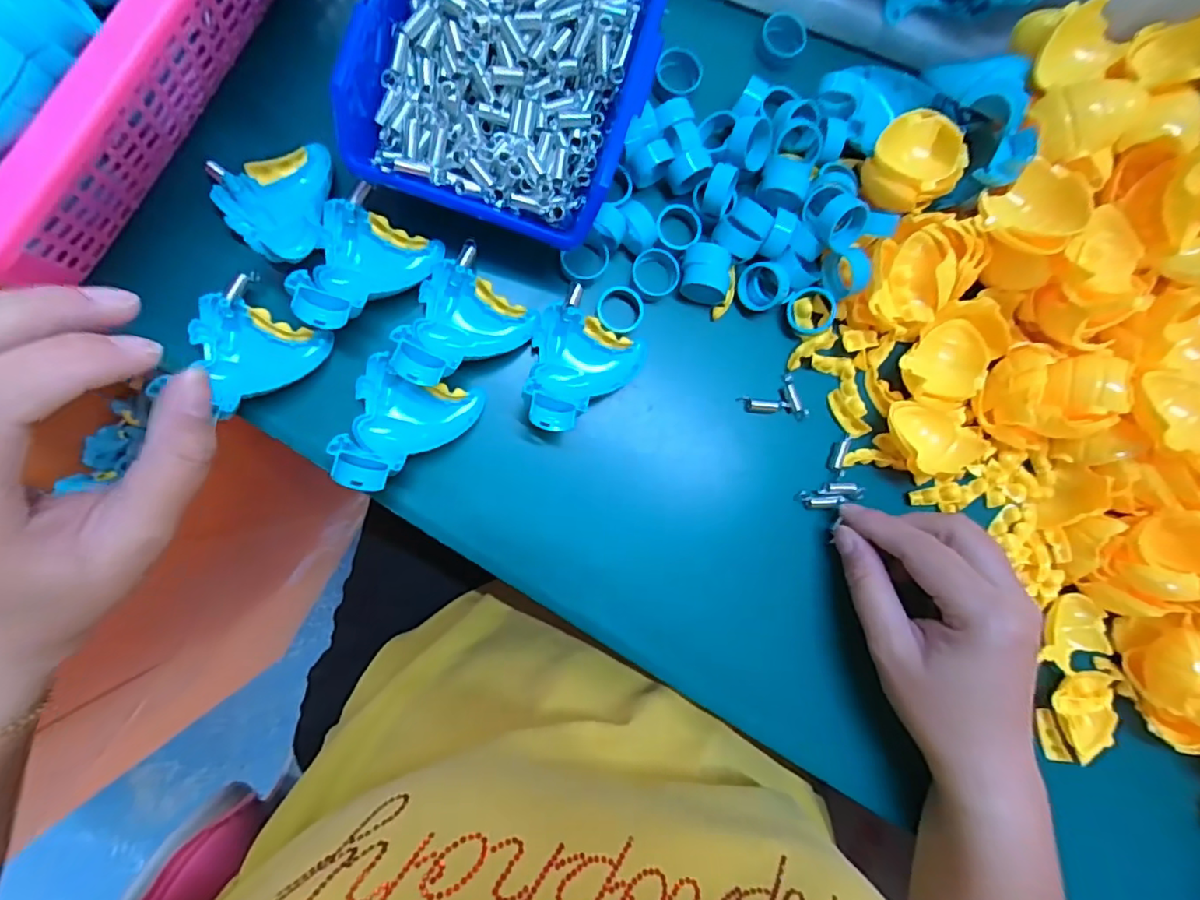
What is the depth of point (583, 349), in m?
0.27
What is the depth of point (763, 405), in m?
0.31
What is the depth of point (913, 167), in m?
0.29
